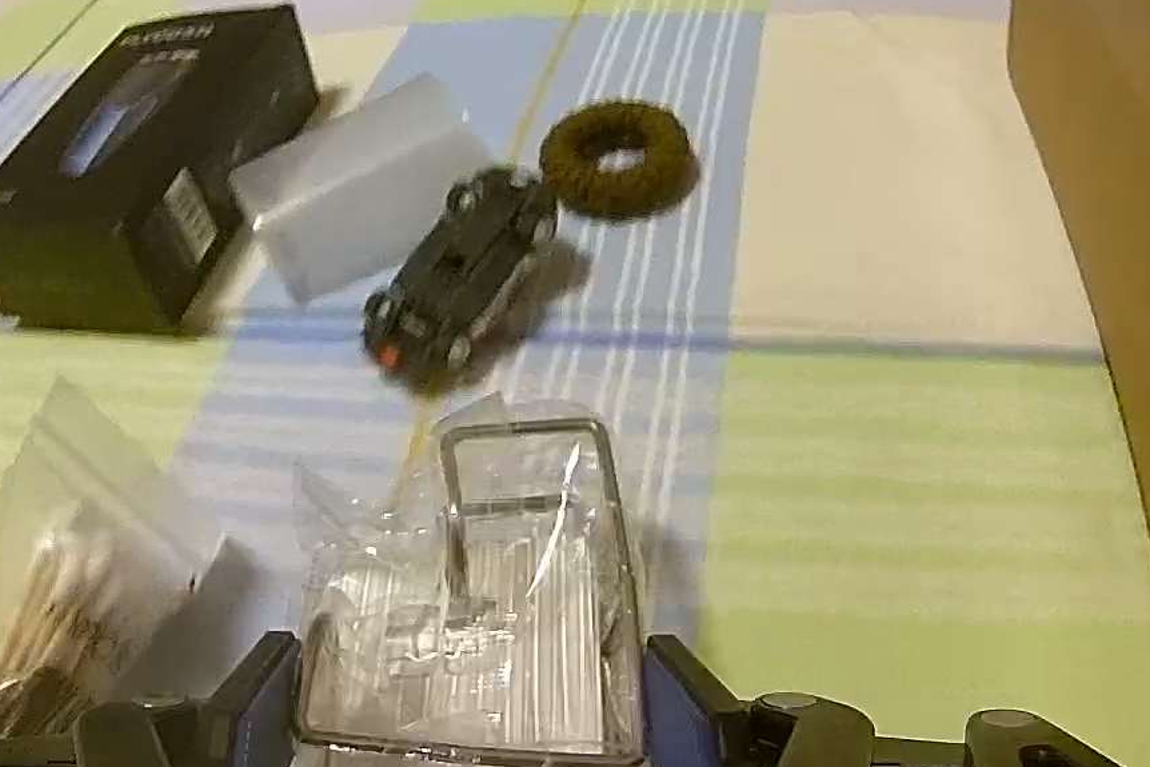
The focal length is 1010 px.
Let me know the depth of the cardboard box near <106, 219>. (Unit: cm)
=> 27.4 centimetres
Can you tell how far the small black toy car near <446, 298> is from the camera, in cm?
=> 26.0 centimetres
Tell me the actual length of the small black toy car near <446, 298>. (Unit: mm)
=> 69 millimetres
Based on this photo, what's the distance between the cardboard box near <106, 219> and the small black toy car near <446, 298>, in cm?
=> 10.4 centimetres
